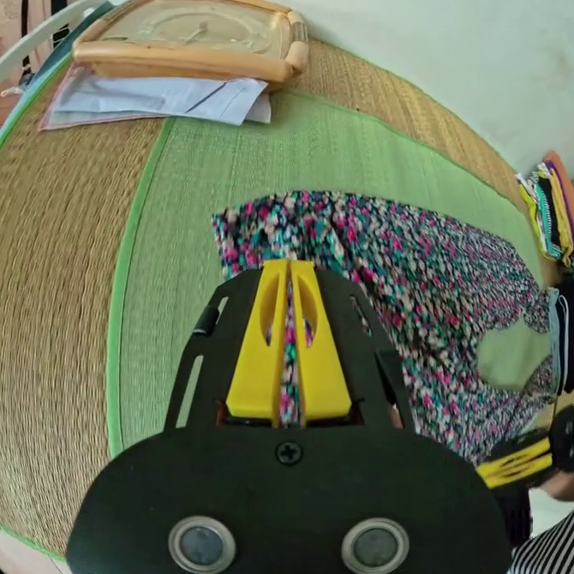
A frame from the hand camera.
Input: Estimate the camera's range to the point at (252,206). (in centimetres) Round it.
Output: 25
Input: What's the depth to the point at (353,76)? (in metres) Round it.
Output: 0.39
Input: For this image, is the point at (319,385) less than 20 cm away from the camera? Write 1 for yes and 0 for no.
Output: 1
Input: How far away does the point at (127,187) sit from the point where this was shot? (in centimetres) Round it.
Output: 21
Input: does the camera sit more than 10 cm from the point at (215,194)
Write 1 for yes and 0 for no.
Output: 1
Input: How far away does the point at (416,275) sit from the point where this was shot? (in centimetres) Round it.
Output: 31
